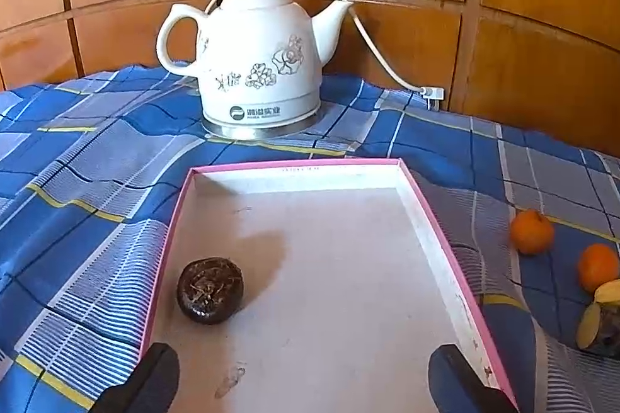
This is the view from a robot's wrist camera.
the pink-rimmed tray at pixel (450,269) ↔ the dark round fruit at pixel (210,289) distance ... 0.153 metres
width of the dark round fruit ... 0.043 metres
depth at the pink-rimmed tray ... 0.239 metres
